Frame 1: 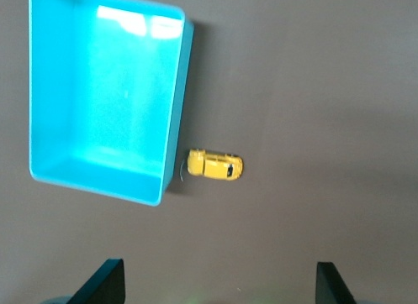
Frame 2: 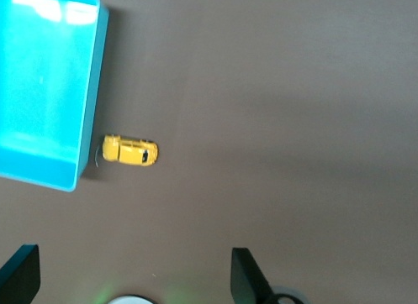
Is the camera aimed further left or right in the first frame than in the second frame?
Left.

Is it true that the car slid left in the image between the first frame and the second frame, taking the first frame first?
Yes.

